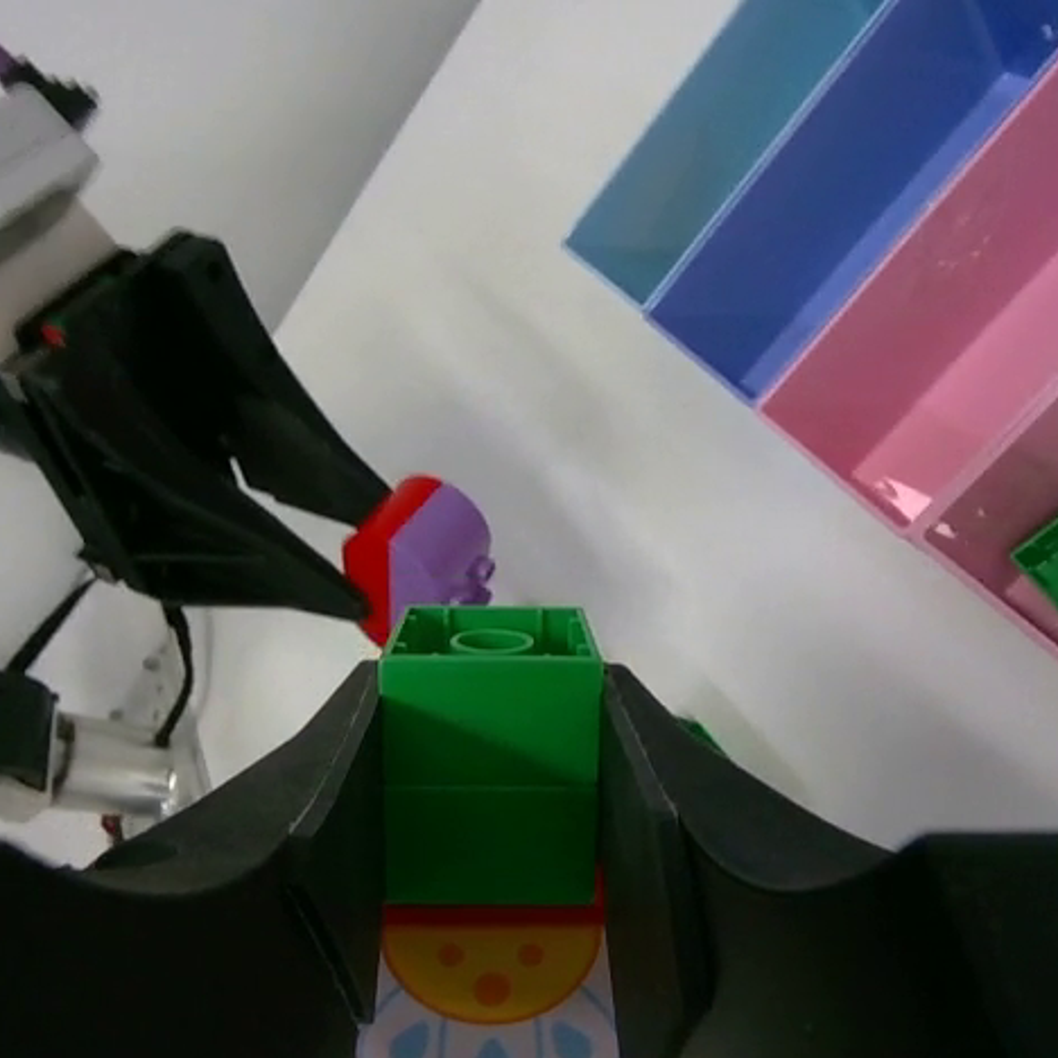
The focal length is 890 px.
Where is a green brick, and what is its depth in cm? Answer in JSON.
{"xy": [462, 846], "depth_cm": 12.5}
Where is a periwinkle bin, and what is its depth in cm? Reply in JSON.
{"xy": [925, 89], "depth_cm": 33.7}
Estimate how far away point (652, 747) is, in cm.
10.4
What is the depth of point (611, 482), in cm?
43.7
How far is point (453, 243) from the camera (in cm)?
60.0
